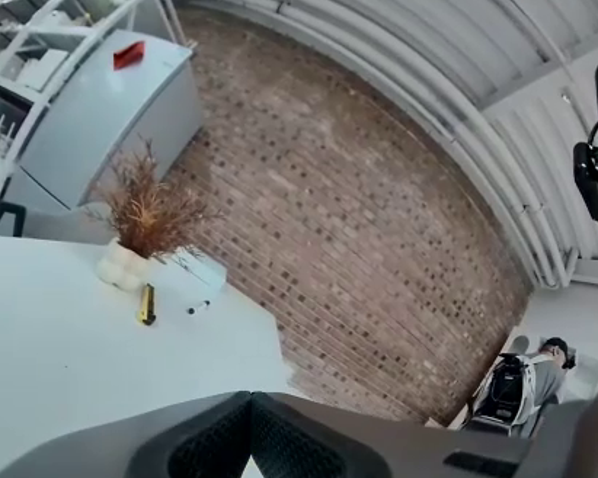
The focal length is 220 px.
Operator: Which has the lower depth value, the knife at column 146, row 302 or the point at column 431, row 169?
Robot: It's the knife at column 146, row 302.
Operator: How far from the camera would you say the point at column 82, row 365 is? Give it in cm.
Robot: Around 14.0 centimetres.
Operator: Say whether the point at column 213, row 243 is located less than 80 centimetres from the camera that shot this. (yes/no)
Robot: no
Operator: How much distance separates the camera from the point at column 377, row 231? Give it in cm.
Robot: It's 155.6 centimetres away.
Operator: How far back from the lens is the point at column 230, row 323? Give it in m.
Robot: 0.615 metres.
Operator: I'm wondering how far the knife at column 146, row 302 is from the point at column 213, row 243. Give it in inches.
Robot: Somewhere around 39.8 inches.
